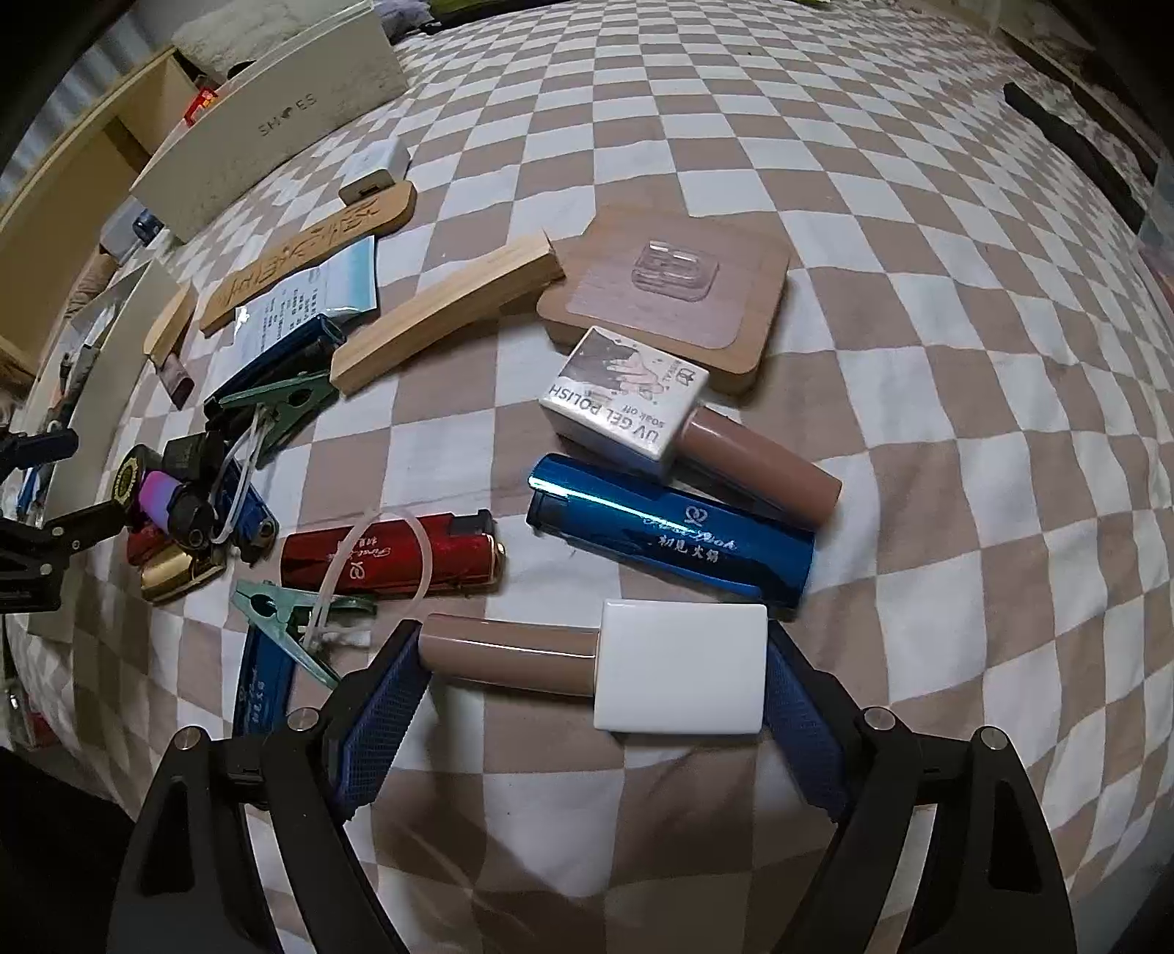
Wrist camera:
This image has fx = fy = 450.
What's the minimum gripper opening that fits around the shiny blue lighter at (613, 511), in cm? Format: JSON
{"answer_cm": 2.1}
Find the real distance, not the image one, between the shiny blue lighter at (613, 511) and the red lighter at (467, 551). (in cm) Format: JSON
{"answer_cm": 4.2}
longest dimension the shiny blue lighter at (613, 511)
(in cm) Format: JSON
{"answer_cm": 7.9}
